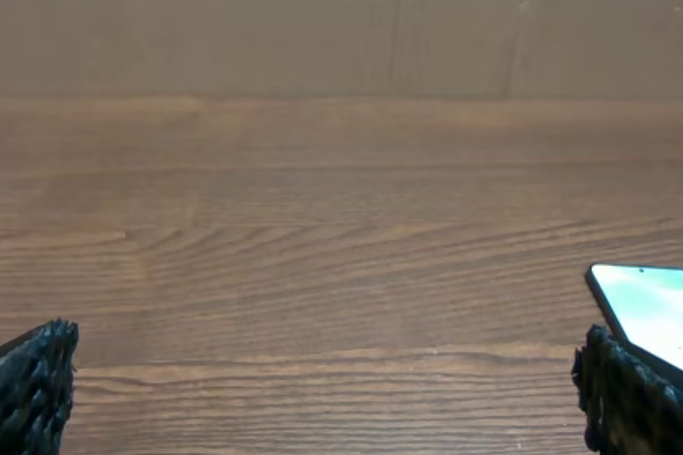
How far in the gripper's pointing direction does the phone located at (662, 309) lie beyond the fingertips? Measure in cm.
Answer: Close to 19.1 cm.
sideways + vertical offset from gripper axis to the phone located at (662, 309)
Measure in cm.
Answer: It's 20.8 cm to the right and 15.4 cm down.
